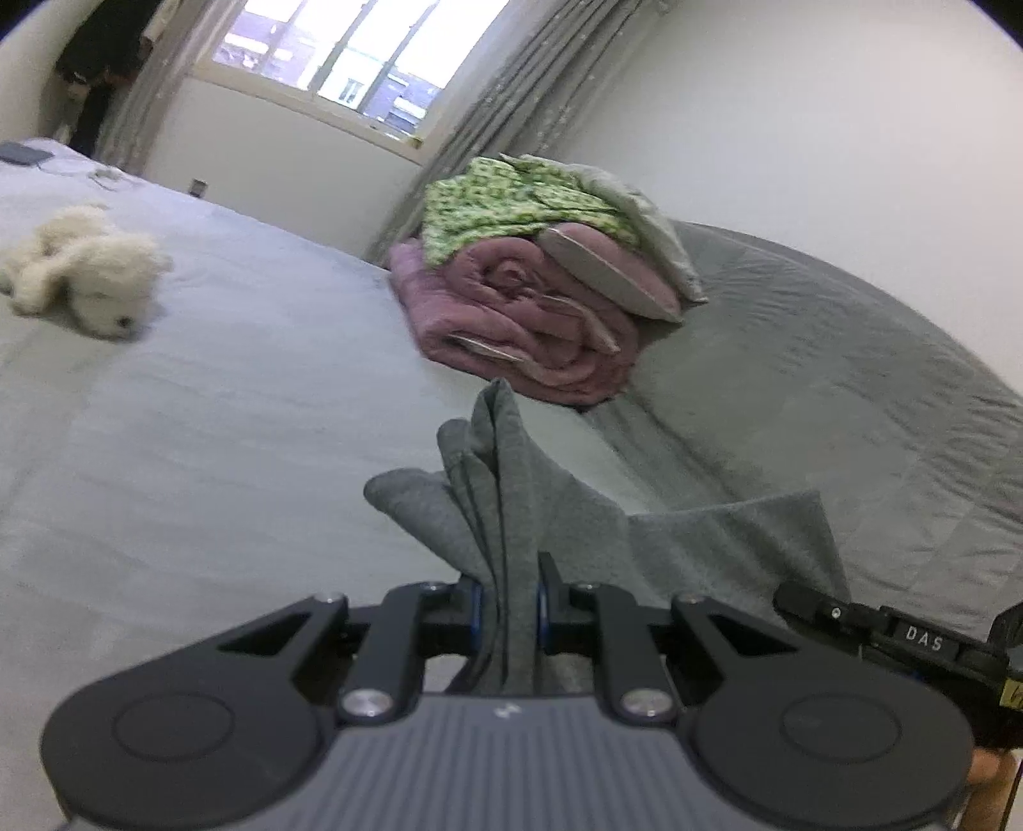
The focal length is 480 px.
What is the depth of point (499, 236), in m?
0.93
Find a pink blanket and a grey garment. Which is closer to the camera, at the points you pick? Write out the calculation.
Pink blanket: at (499, 312), depth ≈ 96.0 cm
Grey garment: at (502, 503), depth ≈ 13.6 cm
Comparison: 13.6 < 96.0
Closer to the camera: grey garment
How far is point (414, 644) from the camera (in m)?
0.07
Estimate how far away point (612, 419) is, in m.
1.08
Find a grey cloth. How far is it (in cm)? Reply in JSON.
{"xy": [655, 229], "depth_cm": 93.5}
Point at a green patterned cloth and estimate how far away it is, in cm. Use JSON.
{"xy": [495, 200], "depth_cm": 104.9}
